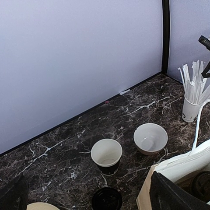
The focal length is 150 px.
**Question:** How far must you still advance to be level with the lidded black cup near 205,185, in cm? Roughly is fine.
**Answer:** approx. 8 centimeters

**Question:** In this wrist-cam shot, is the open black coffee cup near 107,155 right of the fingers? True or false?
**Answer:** true

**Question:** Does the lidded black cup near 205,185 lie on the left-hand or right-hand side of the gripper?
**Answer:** right

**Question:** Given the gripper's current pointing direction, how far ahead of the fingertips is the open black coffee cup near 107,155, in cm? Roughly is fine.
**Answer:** approx. 27 centimeters

